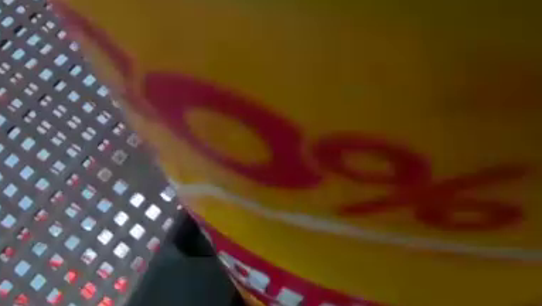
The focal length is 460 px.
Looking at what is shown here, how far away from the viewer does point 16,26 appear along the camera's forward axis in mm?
254

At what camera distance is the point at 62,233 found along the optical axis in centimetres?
22.1

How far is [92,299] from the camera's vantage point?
0.211 metres

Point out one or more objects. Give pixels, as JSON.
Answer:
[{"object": "can", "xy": [402, 92]}]

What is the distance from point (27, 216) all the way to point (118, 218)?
0.138ft

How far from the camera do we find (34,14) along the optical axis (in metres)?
0.257

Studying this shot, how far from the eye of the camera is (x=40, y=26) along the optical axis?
10.01 inches

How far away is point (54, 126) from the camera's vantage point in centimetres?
23.6

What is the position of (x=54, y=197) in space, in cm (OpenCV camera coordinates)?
(-9.9, 2.0, 22.7)

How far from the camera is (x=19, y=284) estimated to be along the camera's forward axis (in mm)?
218

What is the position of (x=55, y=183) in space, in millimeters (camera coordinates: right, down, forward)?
(-99, 14, 229)

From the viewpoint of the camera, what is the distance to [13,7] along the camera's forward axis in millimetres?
258
